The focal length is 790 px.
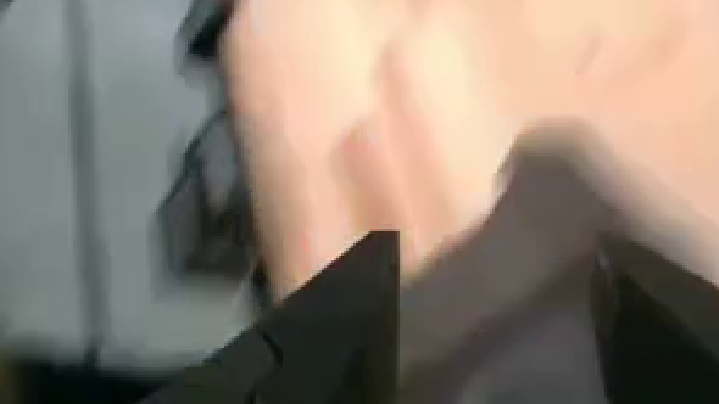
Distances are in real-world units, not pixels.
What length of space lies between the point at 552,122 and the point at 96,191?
7.585 ft

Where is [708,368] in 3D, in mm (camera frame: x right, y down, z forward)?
(31, 15, 69)

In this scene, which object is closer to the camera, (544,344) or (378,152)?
(544,344)

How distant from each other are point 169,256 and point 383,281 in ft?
1.071

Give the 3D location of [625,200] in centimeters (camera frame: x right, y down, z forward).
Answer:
(10.0, 0.0, 29.2)

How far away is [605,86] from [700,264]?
81mm

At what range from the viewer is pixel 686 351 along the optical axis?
0.242ft

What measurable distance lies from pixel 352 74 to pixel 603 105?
15.2cm

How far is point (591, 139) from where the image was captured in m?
0.308

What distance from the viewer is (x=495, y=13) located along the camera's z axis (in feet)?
1.164

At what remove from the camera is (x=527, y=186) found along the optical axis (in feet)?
0.812

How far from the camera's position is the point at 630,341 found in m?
0.088

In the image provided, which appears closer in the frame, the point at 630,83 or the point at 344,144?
the point at 630,83

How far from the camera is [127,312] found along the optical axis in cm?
218.7

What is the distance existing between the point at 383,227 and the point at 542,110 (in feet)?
0.316

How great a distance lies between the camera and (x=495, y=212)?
0.860 feet

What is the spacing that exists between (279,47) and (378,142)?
11.3cm

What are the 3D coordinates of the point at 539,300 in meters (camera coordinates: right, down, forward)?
(0.071, 0.038, 0.311)

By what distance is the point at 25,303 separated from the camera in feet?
8.584

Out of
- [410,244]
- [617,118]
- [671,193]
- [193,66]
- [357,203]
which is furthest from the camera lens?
[193,66]

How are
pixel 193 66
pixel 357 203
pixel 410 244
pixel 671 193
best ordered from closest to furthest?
pixel 671 193, pixel 410 244, pixel 357 203, pixel 193 66

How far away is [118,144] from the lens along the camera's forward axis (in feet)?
7.996

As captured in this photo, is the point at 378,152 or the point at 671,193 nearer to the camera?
the point at 671,193
